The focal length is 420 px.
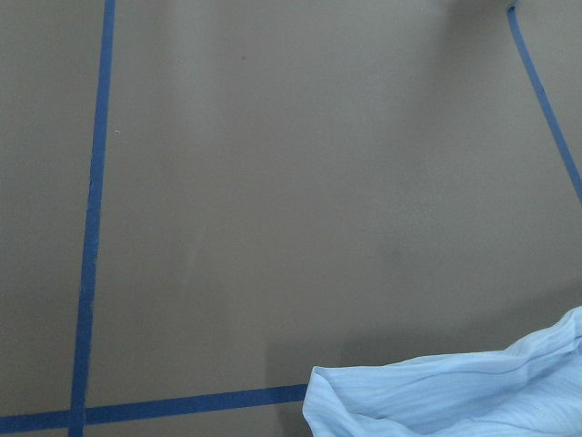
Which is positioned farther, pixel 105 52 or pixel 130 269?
pixel 105 52

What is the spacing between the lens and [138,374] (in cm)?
27.4

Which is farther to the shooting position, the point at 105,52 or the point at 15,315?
the point at 105,52

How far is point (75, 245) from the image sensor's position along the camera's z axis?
11.93 inches

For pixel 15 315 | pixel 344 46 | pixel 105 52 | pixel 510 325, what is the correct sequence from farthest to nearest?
pixel 344 46 → pixel 105 52 → pixel 510 325 → pixel 15 315

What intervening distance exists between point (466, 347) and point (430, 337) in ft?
0.086

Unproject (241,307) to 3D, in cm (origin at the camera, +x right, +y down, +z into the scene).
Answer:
(-3.5, 6.0, 29.6)

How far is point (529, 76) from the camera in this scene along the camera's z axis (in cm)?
40.6

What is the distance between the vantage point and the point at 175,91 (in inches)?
14.28

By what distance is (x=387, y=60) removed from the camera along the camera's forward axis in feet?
1.307

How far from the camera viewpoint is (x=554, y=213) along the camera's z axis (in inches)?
13.70

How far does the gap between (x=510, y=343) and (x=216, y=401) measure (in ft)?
0.682

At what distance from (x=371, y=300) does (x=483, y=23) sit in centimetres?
31.9

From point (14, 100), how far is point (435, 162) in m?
0.352

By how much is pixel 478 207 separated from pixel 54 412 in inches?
13.27

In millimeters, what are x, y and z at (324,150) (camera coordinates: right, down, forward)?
(27, -59, 353)

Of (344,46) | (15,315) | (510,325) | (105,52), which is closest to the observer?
(15,315)

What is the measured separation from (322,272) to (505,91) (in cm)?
25.3

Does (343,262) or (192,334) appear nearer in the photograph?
(192,334)

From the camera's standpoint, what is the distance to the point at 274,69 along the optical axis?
0.382 m

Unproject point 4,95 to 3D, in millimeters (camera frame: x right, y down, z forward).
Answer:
(-237, -104, 346)

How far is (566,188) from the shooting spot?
1.176ft

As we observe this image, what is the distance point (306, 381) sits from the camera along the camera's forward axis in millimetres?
281
